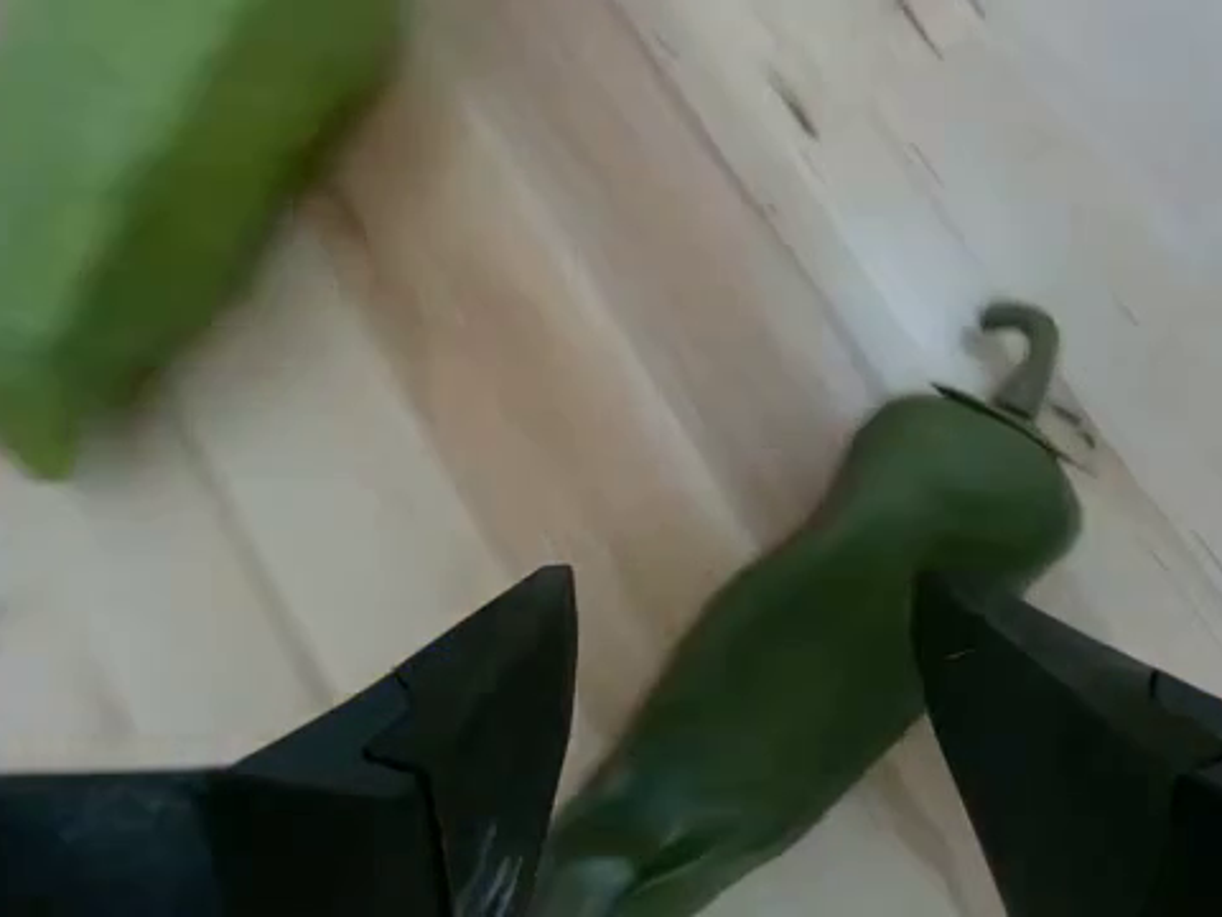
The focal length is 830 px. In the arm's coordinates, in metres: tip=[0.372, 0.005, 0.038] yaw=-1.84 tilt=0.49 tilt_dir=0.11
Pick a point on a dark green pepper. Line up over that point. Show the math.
Dark green pepper: at (826, 648)
Where the gripper would land: (763, 595)
Gap right in the picture: about 0.009 m
Gap up in the picture: about -0.008 m
Picture right, in the arm's axes = (cos(yaw), sin(yaw)) = (cos(-1.84), sin(-1.84)) = (-0.266, -0.964)
Picture up, in the arm's axes = (-sin(yaw), cos(yaw)) = (0.964, -0.266)
Move = gap right * picture right + gap up * picture up = 0.009 * (-0.266, -0.964) + (-0.008) * (0.964, -0.266) = (-0.010, -0.007) m
Target = tip + move = (0.372, 0.005) + (-0.010, -0.007) = (0.362, -0.002) m
Length of the move = sqrt((-0.010)^2 + (-0.007)^2) = 0.012 m
Already lined up (within 0.02 m)? 0.012 < 0.02, so yes
